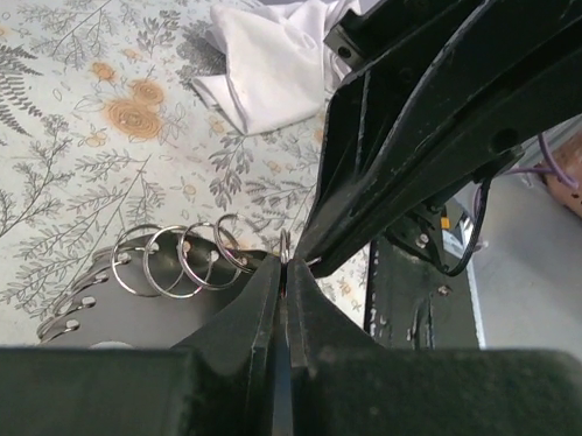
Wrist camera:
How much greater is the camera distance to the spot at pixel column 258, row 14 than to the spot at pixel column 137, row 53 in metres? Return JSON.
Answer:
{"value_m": 0.114}
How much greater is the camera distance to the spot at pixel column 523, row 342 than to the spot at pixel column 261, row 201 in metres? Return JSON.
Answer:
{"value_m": 0.072}
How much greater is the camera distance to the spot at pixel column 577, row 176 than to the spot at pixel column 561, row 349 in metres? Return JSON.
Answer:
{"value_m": 0.256}
